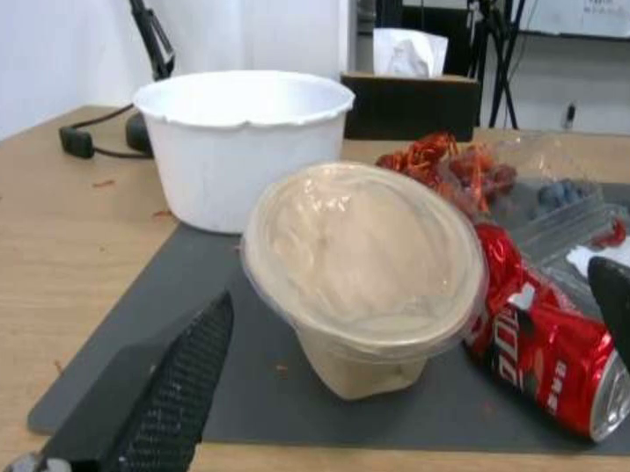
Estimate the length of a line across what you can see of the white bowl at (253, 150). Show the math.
Real size ≈ 17.8 cm
Edges: (155, 157), (341, 144)
Size in the image = √((341 - 155)² + (157 - 144)²) = 186 px
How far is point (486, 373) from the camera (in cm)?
28.0
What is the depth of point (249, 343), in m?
0.298
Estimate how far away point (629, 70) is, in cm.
277.5
